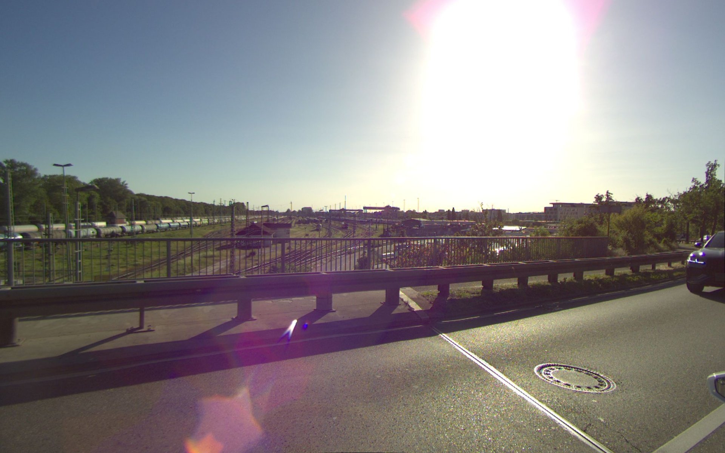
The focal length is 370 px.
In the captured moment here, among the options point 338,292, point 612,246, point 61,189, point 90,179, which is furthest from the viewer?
point 61,189

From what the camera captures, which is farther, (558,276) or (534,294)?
(558,276)

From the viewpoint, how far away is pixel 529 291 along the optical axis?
26.9 ft

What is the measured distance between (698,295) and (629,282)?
1876 millimetres

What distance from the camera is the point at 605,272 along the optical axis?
11.3m

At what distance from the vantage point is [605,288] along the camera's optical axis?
9736 mm

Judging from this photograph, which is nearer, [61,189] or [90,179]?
[90,179]

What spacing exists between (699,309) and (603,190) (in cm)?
4896

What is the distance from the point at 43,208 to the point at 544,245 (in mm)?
39117

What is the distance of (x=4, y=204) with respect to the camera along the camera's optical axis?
151 feet

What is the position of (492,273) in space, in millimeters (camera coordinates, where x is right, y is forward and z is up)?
(2761, 8030, -914)

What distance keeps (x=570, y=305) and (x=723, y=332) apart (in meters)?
2.26

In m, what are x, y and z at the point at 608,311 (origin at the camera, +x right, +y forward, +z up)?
(4.58, 6.99, -1.49)

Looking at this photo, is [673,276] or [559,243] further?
[559,243]

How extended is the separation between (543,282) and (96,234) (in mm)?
9264

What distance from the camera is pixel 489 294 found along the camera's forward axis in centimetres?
769

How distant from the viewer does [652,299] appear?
824 centimetres

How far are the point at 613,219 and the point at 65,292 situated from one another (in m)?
28.2

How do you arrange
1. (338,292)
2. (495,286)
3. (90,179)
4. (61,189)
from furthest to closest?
(61,189) → (90,179) → (495,286) → (338,292)

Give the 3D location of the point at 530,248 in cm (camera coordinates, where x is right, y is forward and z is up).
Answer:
(659, 1482, -73)

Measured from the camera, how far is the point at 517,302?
775 centimetres

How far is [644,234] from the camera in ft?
94.3

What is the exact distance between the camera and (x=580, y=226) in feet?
63.4
